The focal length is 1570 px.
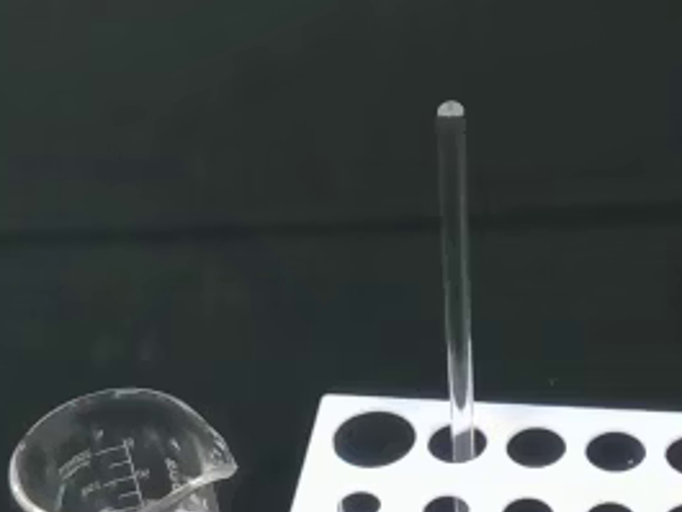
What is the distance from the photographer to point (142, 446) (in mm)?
602

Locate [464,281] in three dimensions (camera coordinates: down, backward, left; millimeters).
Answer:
(8, -493, -39)

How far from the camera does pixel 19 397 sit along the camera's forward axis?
735 mm

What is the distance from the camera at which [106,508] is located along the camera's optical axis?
2.026ft

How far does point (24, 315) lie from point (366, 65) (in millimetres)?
260

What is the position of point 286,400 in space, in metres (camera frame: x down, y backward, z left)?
(0.065, -0.716, 0.024)

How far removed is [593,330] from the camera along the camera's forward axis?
729 mm

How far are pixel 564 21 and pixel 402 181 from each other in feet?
0.594

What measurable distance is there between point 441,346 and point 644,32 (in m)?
0.293

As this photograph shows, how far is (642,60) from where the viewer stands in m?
0.902

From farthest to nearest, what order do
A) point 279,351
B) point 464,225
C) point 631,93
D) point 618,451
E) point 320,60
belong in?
point 320,60 > point 631,93 > point 279,351 > point 618,451 > point 464,225

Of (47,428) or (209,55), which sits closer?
(47,428)

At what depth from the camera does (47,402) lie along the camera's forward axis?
0.730m

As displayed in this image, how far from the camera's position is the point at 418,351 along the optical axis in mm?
731

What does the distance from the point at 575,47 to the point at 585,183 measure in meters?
0.132

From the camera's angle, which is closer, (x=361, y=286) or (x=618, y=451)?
(x=618, y=451)

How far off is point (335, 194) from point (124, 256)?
0.112 meters

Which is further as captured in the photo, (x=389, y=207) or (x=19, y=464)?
(x=389, y=207)

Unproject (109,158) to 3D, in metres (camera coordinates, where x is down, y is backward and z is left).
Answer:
(-0.053, -0.873, 0.124)

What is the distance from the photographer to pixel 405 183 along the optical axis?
83.2 centimetres

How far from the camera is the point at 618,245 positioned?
0.775m

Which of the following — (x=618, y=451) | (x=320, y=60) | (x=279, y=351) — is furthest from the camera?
(x=320, y=60)
